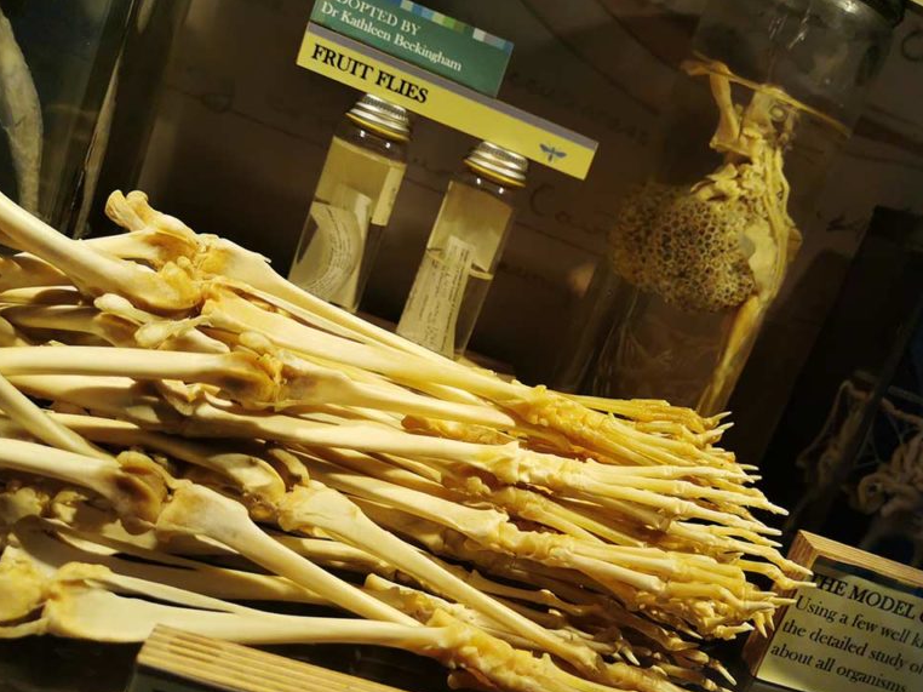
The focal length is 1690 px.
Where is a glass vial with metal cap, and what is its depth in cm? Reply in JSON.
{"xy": [463, 250], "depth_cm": 53.4}
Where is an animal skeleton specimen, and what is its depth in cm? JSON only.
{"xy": [718, 224], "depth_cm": 52.8}
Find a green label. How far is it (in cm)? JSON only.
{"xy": [411, 33], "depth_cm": 49.9}
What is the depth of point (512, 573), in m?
0.450
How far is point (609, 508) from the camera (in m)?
0.443
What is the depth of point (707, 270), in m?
0.531
